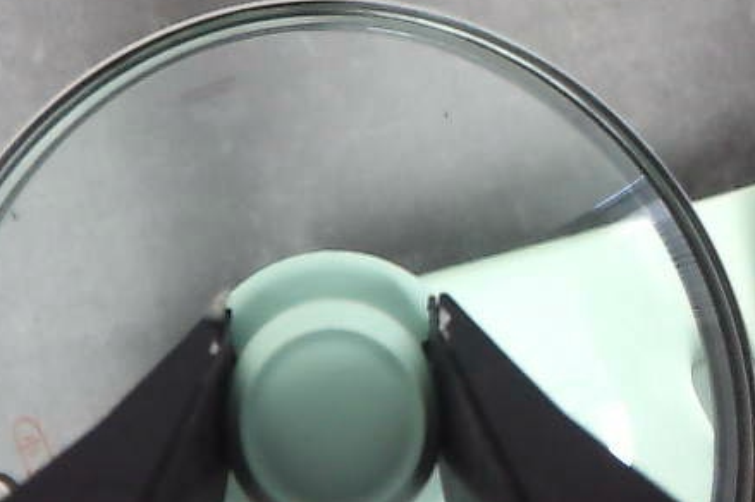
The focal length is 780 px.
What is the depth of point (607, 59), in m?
0.437
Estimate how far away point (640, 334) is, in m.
0.308
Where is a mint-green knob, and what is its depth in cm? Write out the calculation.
Pixel: (329, 406)
Endpoints: (227, 400), (431, 391)
Size in pixels = sqrt((431 - 227)^2 + (400 - 391)^2) = 204 px
Real size: about 2.6 cm
Depth = focal length * real size / size in pixels = 780 * 2.6 / 204 = 9.9 cm
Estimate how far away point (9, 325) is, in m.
0.375
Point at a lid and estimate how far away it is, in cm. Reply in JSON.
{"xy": [284, 174], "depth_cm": 39.9}
